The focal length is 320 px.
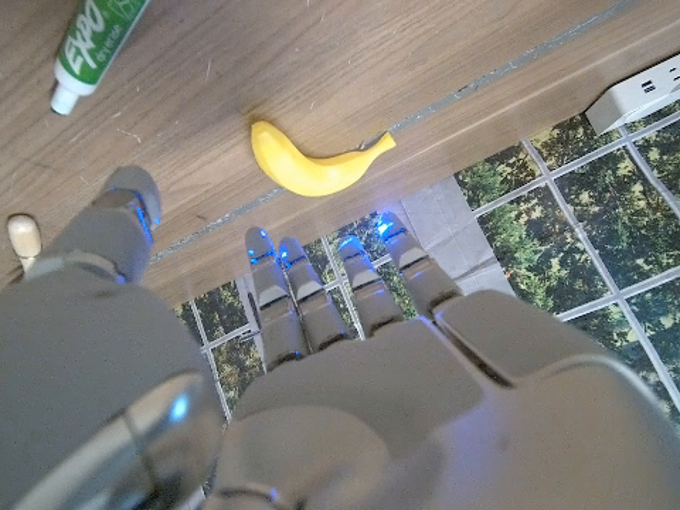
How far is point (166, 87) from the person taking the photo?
0.19m

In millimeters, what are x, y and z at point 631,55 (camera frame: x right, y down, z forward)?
(361, -227, 414)

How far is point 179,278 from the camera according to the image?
1.750ft

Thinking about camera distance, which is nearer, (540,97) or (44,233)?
(44,233)

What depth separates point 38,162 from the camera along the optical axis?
0.20 meters

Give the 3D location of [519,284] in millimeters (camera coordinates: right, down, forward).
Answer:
(300, 46, 544)

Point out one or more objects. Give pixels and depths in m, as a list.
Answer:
- toy banana [309, 165]: 0.301 m

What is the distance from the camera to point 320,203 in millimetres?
467

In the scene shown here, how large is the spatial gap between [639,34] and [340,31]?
0.39 m

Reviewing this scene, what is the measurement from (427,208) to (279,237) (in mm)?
277

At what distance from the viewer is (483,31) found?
26.0 cm

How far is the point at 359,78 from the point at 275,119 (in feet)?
0.24

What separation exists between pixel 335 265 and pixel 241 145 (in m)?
0.38

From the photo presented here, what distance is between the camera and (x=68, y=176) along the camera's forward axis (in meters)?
0.22

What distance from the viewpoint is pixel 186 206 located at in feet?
1.07

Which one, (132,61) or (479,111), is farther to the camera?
(479,111)

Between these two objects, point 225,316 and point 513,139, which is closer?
point 513,139

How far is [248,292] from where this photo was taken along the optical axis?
0.67 metres
